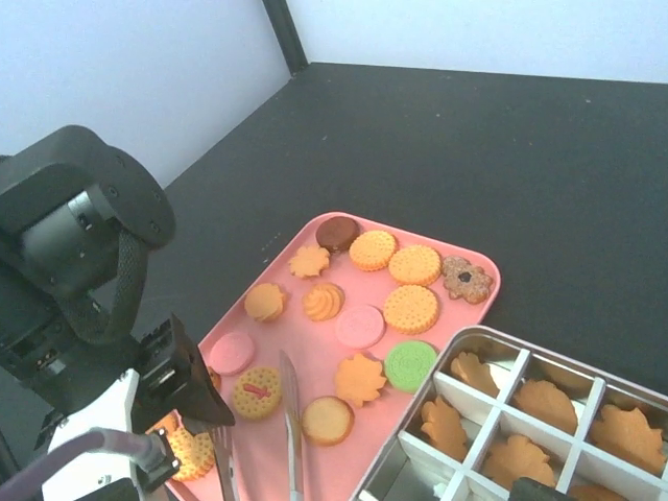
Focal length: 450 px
Tell me: point [4, 403] or point [408, 320], which is nearer the camera? Answer: point [408, 320]
Guess how far point [587, 332] is from the lens. A rough figure will do. Answer: around 35 cm
Length of the straight line joining point [253, 306] and point [587, 332]? A rough figure will do. Answer: around 29 cm
